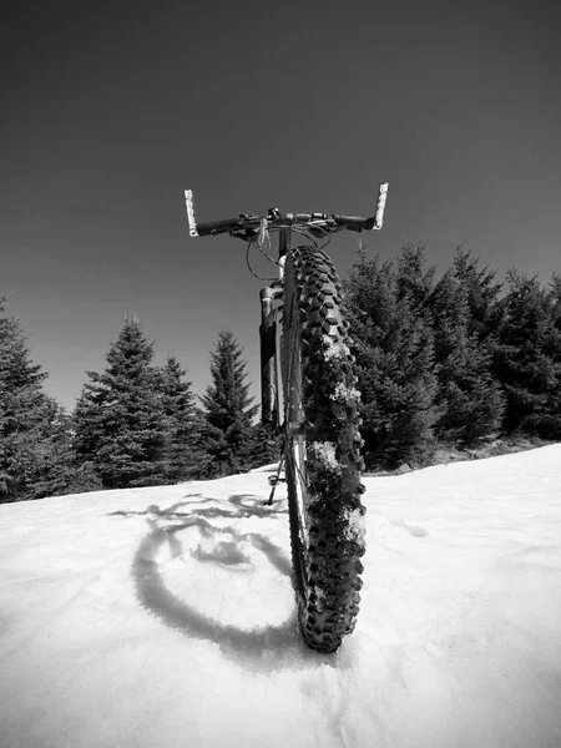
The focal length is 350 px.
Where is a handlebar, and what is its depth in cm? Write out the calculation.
Position in the image: (284, 220)
Opposite edges: (190, 225), (382, 217)
Span in pixels = sqrt((382 - 190)^2 + (225 - 217)^2) = 192 px
True span: about 65.5 cm
Depth = focal length * true span / span in pixels = 350 * 65.5 / 192 = 119.4 cm
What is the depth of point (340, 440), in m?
0.613
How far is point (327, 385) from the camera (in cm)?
62.9
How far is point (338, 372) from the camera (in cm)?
63.6
